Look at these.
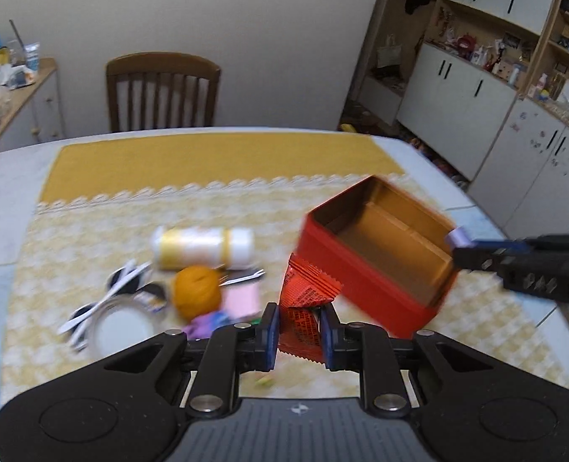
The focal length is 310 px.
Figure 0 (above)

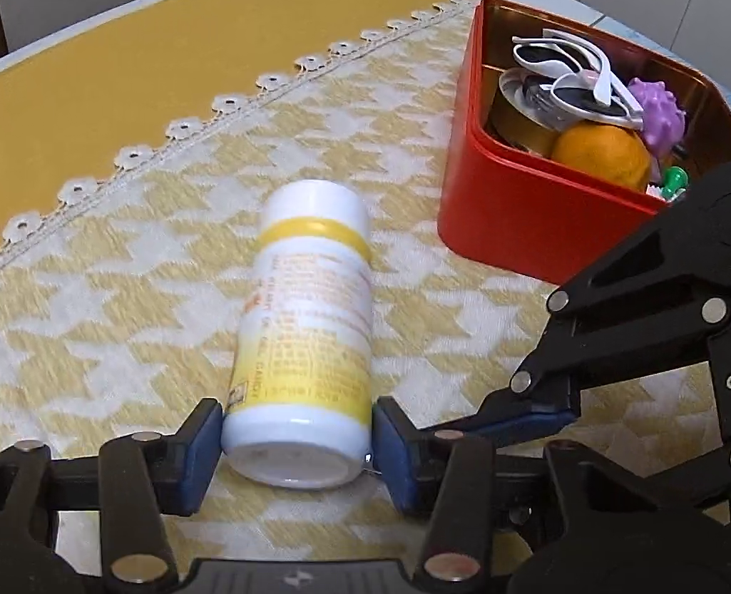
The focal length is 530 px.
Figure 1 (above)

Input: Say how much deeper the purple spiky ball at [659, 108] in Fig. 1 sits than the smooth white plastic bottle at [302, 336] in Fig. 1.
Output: 13.0 cm
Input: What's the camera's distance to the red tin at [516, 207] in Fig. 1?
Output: 21.5 cm
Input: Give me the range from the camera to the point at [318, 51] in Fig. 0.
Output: 118.5 cm
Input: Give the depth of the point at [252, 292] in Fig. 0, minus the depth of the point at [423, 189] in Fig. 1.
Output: 4.4 cm
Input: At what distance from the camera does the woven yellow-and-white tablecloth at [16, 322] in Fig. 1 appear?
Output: 18.9 cm
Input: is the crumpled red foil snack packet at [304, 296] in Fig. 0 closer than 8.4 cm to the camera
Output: no
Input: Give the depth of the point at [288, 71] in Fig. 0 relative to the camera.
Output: 121.0 cm
